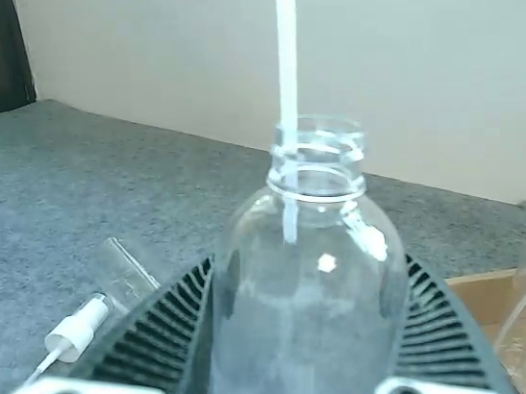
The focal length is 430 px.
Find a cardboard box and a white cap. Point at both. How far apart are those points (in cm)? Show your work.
Cardboard box: pixel (484, 293), depth ≈ 27.7 cm
White cap: pixel (75, 330), depth ≈ 26.5 cm
Difference across the image ≈ 25.5 cm
Depth difference = 27.7 - 26.5 = 1.2 cm
Total distance = √(difference across the image² + depth difference²) = √(25.5² + 1.2²) = 25.5 cm
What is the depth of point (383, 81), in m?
0.452
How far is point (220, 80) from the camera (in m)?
0.549
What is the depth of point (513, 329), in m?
0.247
